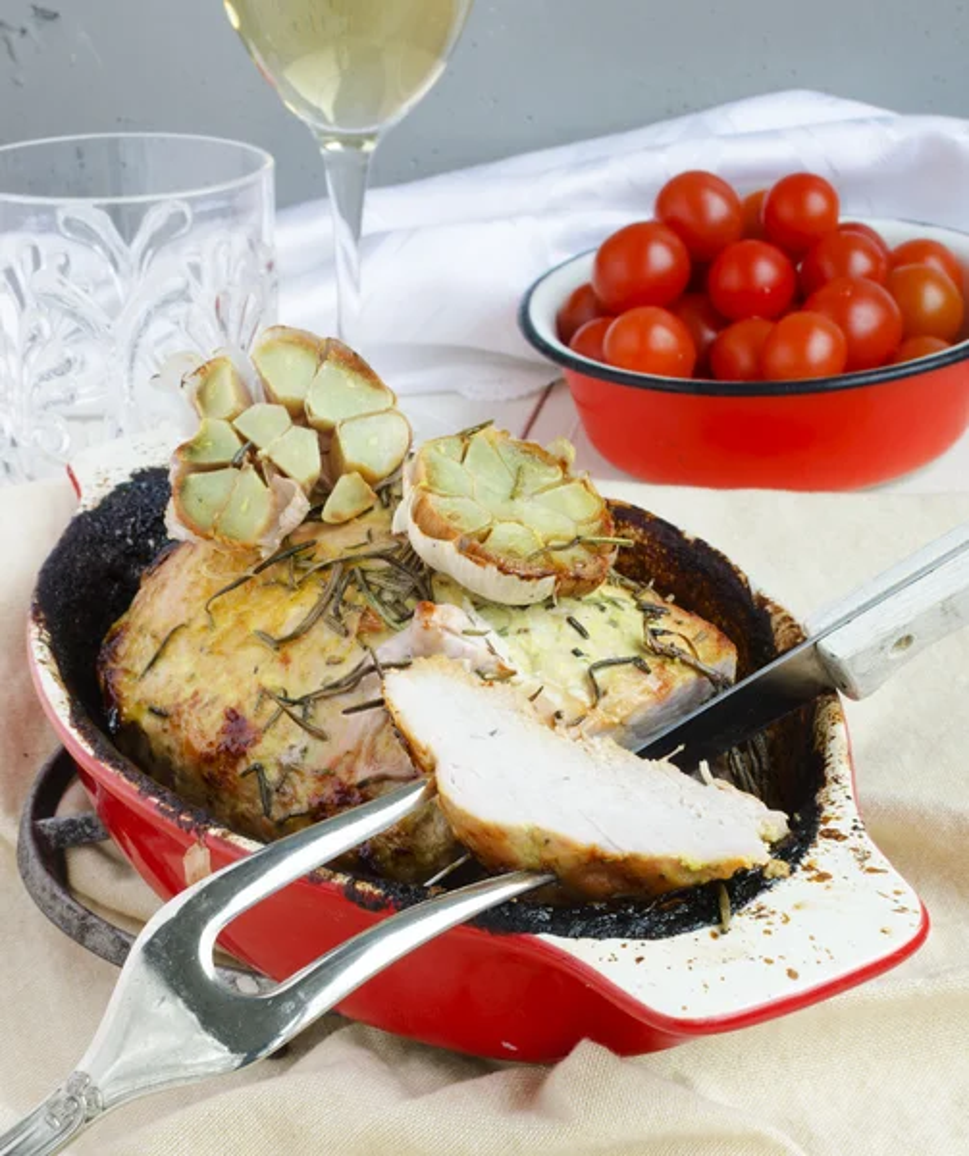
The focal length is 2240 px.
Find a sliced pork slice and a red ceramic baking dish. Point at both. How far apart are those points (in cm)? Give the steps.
Sliced pork slice: pixel (569, 792), depth ≈ 57.0 cm
Red ceramic baking dish: pixel (515, 943), depth ≈ 55.2 cm
Offset across the image ≈ 3.8 cm
Depth offset = 57.0 − 55.2 = 1.8 cm
Straight-line distance = √(offset across the image² + depth offset²) = √(3.8² + 1.8²) = 4.2 cm
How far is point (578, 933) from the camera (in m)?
0.553
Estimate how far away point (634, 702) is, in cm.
62.5
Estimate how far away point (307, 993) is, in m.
0.533
